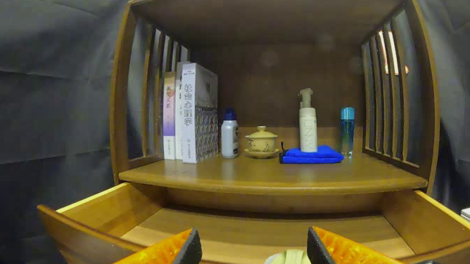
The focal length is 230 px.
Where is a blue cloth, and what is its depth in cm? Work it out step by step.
Location: (325, 155)
Endpoints: (283, 154), (341, 154)
Size in the image = 341 - 283 = 58 px
Real size ≈ 12.9 cm
Depth = focal length × real size / size in the image = 230 × 12.9 / 58 = 51.2 cm
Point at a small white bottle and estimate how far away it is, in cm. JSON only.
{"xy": [228, 127], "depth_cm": 54.7}
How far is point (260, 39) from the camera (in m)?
0.602
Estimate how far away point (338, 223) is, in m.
0.380
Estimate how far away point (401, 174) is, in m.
0.333
